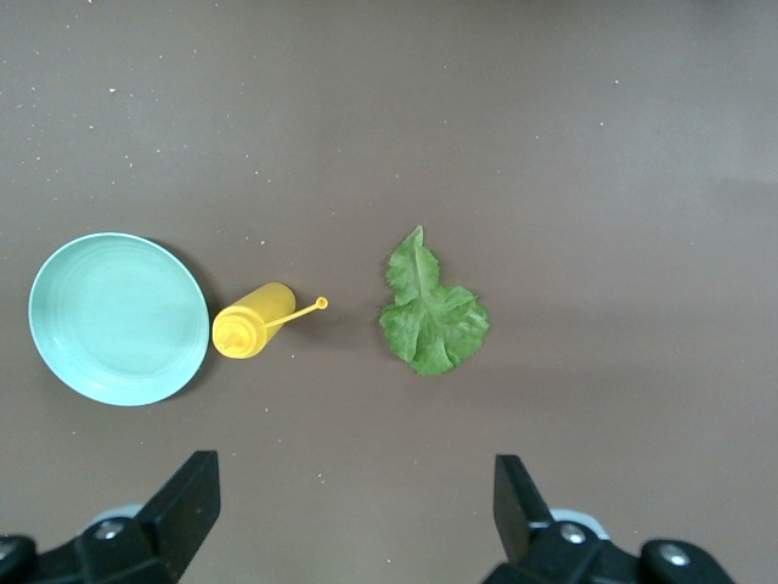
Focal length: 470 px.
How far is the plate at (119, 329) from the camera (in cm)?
51.7
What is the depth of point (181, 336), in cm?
54.0
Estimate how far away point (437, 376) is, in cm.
56.4
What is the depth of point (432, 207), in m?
0.528
